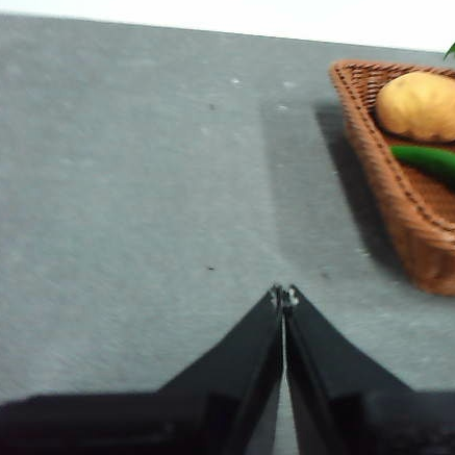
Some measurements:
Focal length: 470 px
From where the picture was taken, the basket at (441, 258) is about 26.6 cm away.
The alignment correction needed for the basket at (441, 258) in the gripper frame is 8.9 cm to the right and 4.9 cm down.
